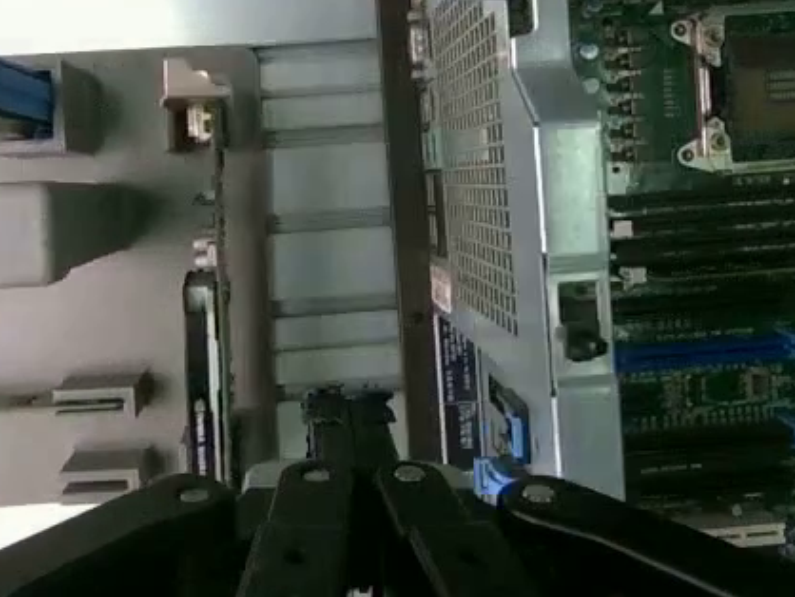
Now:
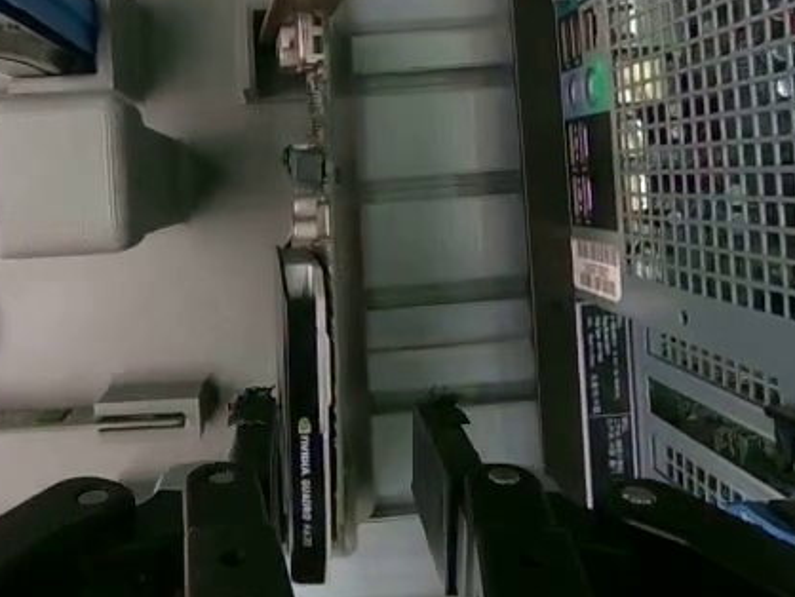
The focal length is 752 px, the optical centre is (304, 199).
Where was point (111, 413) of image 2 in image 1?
[66, 398]
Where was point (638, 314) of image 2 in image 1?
[459, 324]
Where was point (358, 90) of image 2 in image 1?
[264, 144]
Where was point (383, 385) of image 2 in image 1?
[288, 378]
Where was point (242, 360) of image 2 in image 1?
[170, 357]
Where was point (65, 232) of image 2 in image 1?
[10, 273]
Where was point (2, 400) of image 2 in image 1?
out of view
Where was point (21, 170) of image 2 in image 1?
out of view
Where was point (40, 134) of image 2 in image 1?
out of view
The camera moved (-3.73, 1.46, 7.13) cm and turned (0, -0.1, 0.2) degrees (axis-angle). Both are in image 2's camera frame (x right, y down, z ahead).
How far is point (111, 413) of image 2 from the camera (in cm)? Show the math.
In image 1: (66, 398)
Lens distortion: small
With the camera's turn undone = (66, 398) rotated by (0, 0.1, -0.2) degrees = (68, 399)
Parallax in x = 68 - 111 = -43 px
Pixels from centre = 68 - 304 = -236 px
Depth = (focal length * move right - pixels from centre * move ahead) / parallax = (752 * (-3.73) - (-236) * 7.13) / (-43) = (-2804.96 - (-1682.68)) / (-43) = -1122.28 / (-43) = 26.1 cm
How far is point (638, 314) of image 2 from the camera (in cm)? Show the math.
In image 1: (459, 324)
Lens distortion: small
With the camera's turn undone = (459, 324) rotated by (0, 0.1, -0.2) degrees = (461, 324)
Parallax in x = 461 - 638 = -177 px
Pixels from centre = 461 - 304 = 157 px
Depth = (focal length * move right - pixels from centre * move ahead) / parallax = (752 * (-3.73) - 157 * 7.13) / (-177) = (-2804.96 - 1119.41) / (-177) = -3924.37 / (-177) = 22.2 cm
